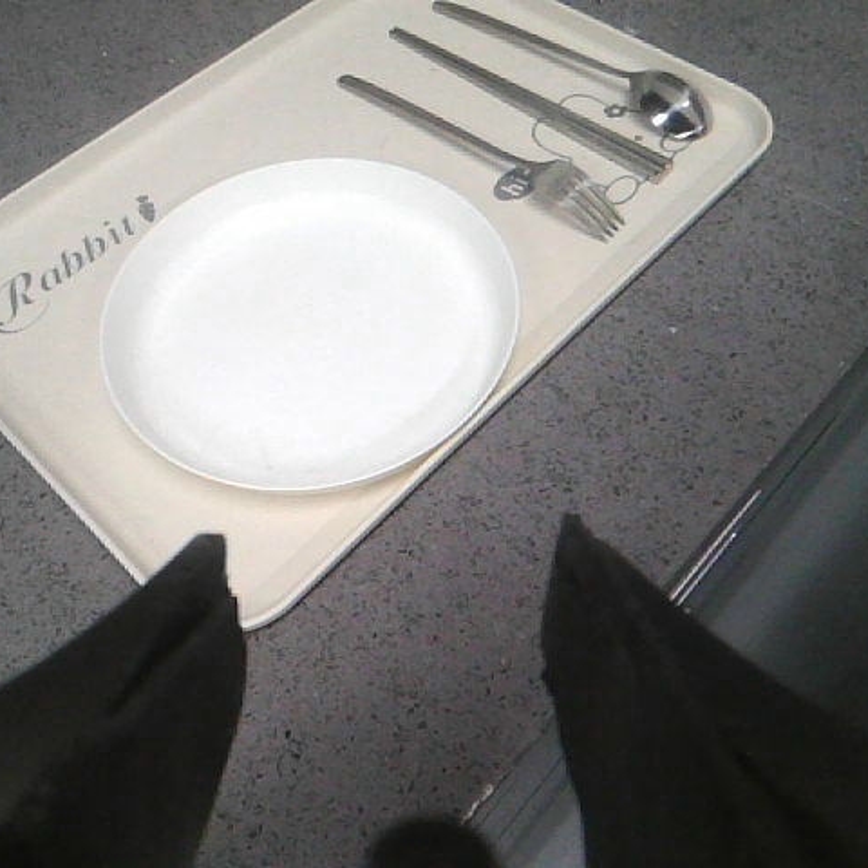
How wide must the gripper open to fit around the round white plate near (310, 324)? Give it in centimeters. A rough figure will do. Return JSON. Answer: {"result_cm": 18}
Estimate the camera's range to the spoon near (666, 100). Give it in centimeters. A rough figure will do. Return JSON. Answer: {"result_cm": 46}
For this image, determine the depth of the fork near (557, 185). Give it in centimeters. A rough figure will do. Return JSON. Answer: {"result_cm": 44}
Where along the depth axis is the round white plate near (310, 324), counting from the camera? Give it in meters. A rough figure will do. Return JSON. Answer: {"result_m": 0.40}
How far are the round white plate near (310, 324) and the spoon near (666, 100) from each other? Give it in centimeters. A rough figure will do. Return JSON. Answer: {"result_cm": 22}
